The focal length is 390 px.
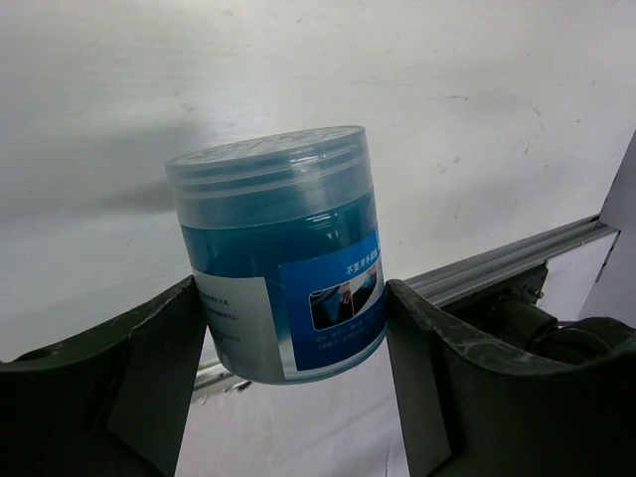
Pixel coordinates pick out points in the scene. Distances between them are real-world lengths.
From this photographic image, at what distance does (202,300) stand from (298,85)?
14.3cm

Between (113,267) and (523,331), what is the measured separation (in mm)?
395

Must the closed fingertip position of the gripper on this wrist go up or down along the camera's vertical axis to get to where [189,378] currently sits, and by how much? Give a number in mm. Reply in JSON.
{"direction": "down", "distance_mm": 26}

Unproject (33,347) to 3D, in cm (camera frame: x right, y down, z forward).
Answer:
(-14.4, 5.4, 20.0)

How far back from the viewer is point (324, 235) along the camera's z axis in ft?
0.342

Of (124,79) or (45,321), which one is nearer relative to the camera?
(124,79)

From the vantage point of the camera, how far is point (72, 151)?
6.75 inches

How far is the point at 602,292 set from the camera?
2.041 feet

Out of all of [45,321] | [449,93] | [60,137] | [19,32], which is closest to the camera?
[19,32]

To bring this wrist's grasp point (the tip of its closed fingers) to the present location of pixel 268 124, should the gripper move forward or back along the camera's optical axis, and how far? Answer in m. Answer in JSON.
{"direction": "forward", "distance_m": 0.067}

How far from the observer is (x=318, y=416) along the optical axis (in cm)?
36.5

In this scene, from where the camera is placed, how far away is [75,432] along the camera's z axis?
65mm

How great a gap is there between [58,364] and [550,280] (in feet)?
1.937

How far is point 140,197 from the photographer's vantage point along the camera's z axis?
0.196m

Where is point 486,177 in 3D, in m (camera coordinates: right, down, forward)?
(0.158, -0.058, 0.348)

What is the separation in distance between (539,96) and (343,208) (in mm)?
323

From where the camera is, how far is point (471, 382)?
64 millimetres

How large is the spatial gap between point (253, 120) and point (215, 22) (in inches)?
1.96

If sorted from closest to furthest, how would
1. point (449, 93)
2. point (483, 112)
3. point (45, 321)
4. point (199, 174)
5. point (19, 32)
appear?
point (199, 174) < point (19, 32) < point (45, 321) < point (449, 93) < point (483, 112)

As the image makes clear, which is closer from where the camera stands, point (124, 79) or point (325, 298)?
point (325, 298)

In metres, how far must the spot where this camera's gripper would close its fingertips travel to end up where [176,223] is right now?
0.096

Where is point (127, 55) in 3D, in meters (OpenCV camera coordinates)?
(-0.079, -0.081, 0.167)

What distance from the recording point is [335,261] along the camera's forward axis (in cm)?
10.8

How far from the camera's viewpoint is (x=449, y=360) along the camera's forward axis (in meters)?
0.075

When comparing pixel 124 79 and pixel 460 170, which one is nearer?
pixel 124 79

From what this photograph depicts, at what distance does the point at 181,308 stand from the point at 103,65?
0.118 meters

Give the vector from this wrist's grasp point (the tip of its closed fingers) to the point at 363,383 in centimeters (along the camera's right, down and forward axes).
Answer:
(5.7, 12.1, 23.2)
